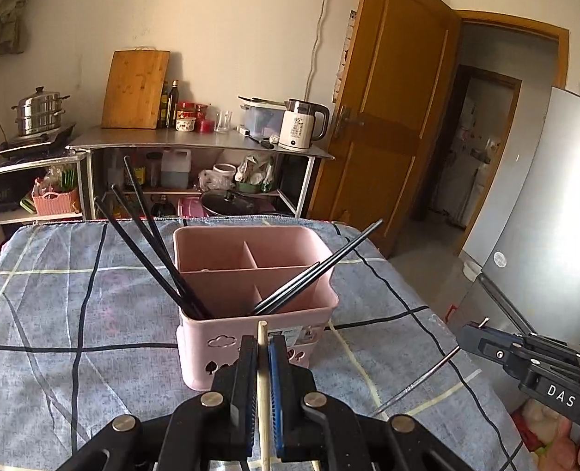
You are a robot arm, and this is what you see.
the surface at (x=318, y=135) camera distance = 129.2 centimeters
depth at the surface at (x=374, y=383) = 30.6 centimeters
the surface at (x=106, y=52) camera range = 103.8 centimeters
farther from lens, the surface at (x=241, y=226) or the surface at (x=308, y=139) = the surface at (x=308, y=139)
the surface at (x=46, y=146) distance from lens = 80.8 centimeters
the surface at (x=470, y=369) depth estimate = 35.1 centimeters
